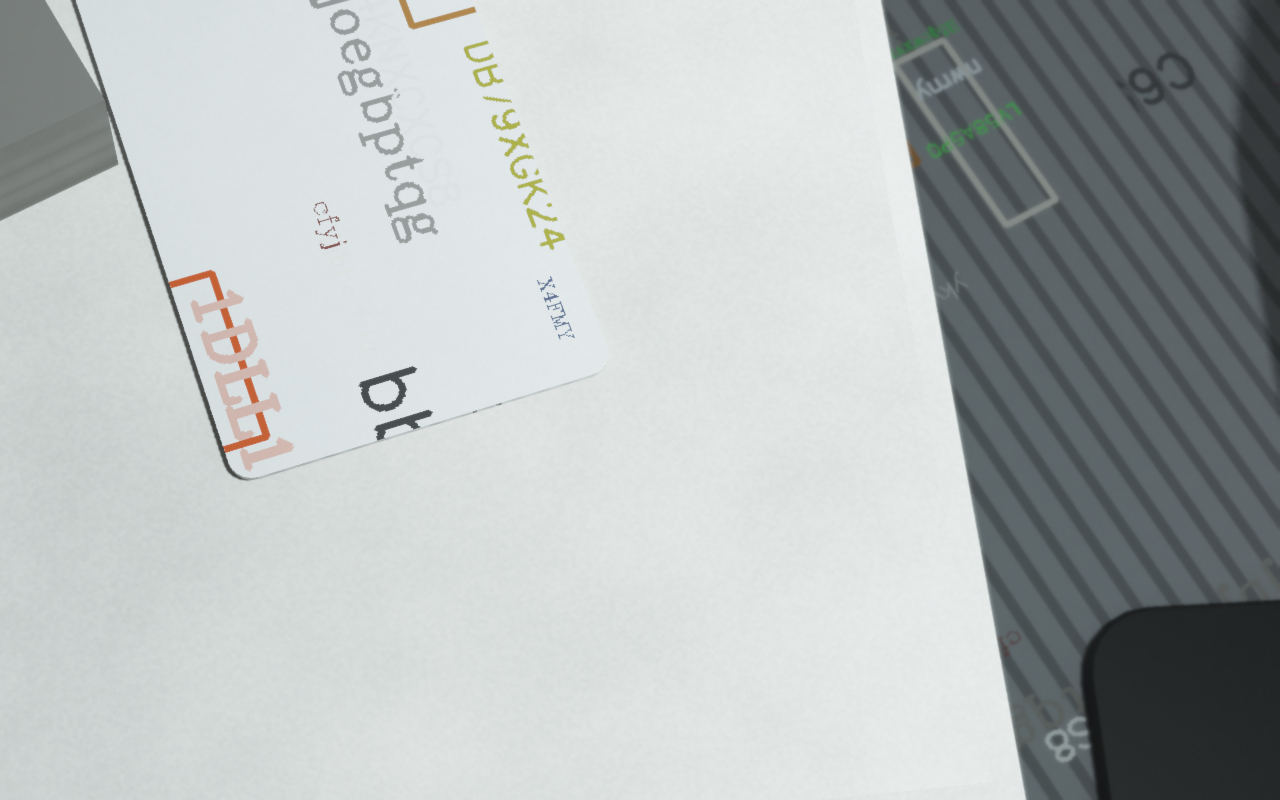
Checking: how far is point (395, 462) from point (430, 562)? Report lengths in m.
0.015m

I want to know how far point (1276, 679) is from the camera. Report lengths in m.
0.927m

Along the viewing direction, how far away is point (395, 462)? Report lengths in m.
0.363m

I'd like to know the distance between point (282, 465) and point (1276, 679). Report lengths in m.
0.633m

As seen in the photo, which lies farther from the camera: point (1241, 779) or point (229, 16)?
Point (1241, 779)

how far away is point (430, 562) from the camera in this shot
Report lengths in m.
0.358m

